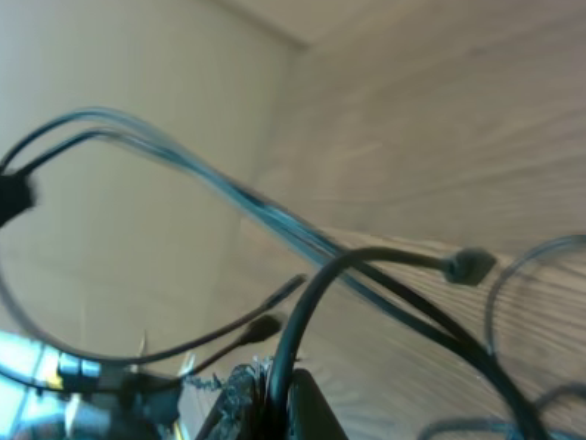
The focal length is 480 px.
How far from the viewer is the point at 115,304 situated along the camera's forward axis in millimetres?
949

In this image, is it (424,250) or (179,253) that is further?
(179,253)

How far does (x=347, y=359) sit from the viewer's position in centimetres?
51.7

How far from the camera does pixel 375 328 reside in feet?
1.618

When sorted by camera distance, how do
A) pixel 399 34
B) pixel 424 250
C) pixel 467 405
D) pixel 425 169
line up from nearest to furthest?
1. pixel 467 405
2. pixel 424 250
3. pixel 425 169
4. pixel 399 34

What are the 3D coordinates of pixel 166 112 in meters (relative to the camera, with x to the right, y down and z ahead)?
(-0.260, -0.220, 0.975)

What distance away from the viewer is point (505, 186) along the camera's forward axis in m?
0.404

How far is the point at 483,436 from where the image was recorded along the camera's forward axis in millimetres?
343

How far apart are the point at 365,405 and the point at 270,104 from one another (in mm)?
749

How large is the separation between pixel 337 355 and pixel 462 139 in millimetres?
266

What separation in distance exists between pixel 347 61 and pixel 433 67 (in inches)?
10.26

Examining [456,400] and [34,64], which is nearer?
[456,400]

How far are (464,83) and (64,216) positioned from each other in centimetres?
75.3

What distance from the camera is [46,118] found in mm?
890

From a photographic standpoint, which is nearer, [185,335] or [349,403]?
[349,403]

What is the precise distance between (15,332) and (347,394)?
2.249 ft

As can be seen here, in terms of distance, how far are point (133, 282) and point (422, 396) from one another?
706 millimetres

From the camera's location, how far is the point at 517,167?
399mm

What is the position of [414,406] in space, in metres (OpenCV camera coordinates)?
(0.103, 0.159, 0.411)

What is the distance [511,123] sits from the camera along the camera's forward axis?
0.421 m

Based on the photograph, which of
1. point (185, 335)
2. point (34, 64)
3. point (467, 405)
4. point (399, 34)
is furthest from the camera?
point (185, 335)

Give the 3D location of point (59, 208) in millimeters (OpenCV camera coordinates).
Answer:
(-446, -21, 905)

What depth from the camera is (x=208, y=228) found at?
1026 millimetres
